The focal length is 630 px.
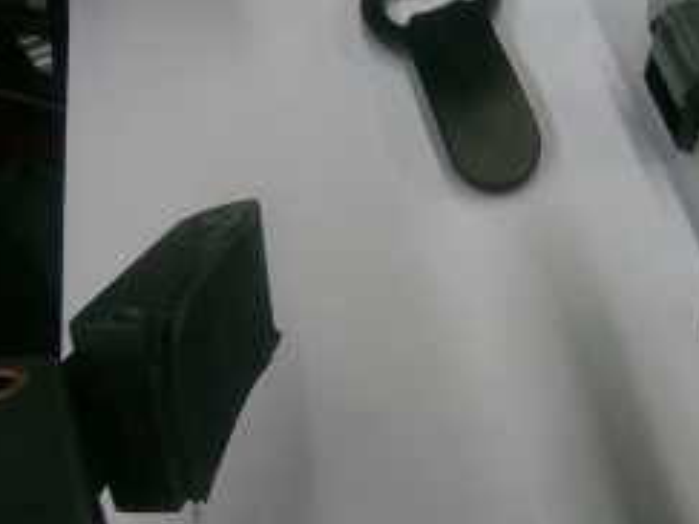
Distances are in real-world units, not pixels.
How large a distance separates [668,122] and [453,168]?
6.0cm

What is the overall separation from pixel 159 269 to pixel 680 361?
0.12 metres

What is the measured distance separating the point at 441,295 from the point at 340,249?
0.107 feet

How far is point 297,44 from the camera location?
0.21 metres

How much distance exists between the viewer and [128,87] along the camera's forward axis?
0.756 ft

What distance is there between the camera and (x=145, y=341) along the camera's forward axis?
0.233 feet

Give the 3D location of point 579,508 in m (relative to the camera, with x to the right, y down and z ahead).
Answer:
(0.052, 0.055, 0.135)

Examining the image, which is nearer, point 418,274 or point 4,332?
point 418,274

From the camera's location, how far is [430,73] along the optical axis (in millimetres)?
182

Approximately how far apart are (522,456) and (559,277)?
0.04 meters

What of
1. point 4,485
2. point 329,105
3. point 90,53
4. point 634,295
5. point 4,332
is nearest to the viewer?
point 4,485

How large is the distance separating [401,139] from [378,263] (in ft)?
0.13

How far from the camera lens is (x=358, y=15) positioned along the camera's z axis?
0.698 feet

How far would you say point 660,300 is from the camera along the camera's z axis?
0.475ft

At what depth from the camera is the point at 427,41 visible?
187 mm

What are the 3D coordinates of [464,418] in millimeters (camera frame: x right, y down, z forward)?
(28, 38, 150)

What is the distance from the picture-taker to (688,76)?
13.6 centimetres

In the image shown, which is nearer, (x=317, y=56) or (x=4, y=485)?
(x=4, y=485)

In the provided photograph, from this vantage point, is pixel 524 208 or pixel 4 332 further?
pixel 4 332

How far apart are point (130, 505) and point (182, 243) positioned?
1.29 inches

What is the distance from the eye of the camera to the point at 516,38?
18.8cm

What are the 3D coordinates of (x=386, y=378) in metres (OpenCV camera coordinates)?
(0.010, 0.030, 0.160)

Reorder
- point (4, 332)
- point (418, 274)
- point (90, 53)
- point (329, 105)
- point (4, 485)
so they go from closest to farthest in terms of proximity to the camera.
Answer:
point (4, 485), point (418, 274), point (329, 105), point (90, 53), point (4, 332)
